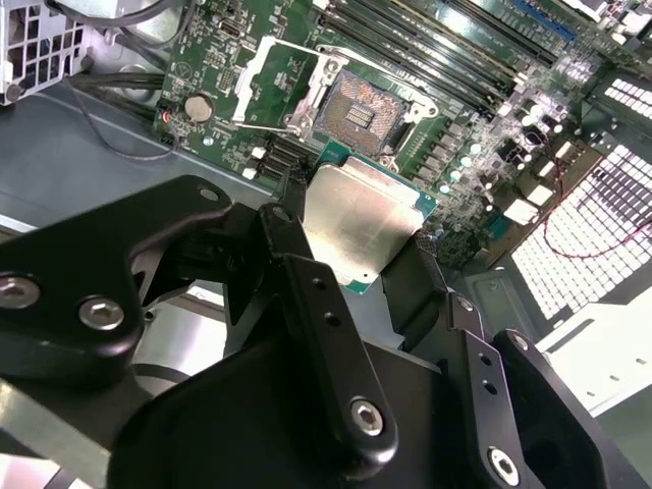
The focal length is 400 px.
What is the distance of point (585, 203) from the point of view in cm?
28.7

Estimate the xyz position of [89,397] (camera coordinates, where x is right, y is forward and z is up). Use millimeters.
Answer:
(-36, 60, -23)

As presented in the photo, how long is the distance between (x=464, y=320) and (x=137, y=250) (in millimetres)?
85

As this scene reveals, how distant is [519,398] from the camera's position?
0.103 meters

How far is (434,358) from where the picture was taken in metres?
0.104

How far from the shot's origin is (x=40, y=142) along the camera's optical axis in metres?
0.261

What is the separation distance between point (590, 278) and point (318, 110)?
0.727 ft

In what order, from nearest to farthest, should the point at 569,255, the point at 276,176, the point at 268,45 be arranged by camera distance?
1. the point at 268,45
2. the point at 569,255
3. the point at 276,176

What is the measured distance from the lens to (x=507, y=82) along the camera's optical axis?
28.7 centimetres

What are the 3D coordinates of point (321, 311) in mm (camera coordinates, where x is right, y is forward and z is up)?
(-1, 81, -14)

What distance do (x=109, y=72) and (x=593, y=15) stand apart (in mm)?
326

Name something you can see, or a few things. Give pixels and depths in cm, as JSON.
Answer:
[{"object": "cpu cover", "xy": [272, 76], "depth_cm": 29.6}]

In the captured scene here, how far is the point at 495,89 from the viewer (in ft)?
0.959

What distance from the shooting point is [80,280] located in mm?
66

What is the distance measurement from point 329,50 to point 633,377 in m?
0.545

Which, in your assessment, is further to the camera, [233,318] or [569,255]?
[569,255]

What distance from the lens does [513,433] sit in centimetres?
7.7

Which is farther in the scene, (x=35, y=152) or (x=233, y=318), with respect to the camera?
(x=35, y=152)
